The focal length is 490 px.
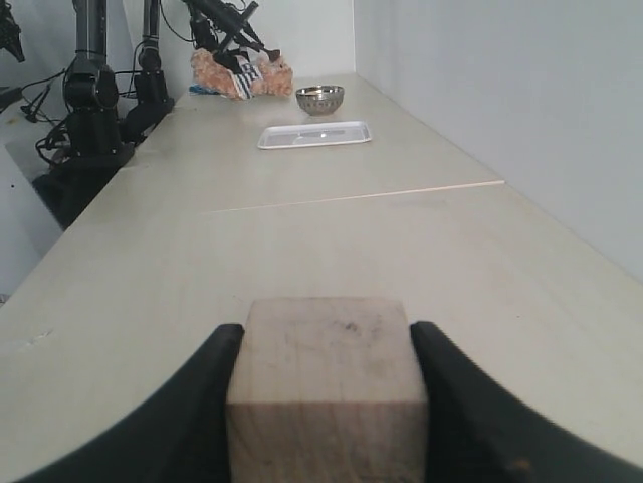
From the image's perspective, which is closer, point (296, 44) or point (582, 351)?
point (582, 351)

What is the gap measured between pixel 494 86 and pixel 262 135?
57.4cm

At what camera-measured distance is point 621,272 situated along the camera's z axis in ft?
1.812

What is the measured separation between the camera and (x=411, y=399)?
0.272ft

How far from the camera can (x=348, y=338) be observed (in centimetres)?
10.6

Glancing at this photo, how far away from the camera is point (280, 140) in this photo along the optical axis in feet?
3.807

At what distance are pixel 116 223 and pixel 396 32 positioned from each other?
926mm

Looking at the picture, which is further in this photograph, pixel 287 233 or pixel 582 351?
pixel 287 233

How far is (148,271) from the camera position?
2.075 ft

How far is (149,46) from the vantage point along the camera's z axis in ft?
5.092

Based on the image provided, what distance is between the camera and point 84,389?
0.445 meters

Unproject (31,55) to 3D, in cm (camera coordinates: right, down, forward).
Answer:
(-97.1, -55.9, 168.5)

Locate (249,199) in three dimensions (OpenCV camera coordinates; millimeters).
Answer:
(-119, -37, 835)

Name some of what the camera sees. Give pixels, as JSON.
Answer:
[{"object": "small cube", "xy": [327, 386]}]

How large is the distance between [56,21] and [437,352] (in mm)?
2031

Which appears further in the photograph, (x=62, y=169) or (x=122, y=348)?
(x=62, y=169)

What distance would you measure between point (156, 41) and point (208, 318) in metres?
1.294

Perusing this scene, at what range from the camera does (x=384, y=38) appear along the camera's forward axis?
4.823 feet
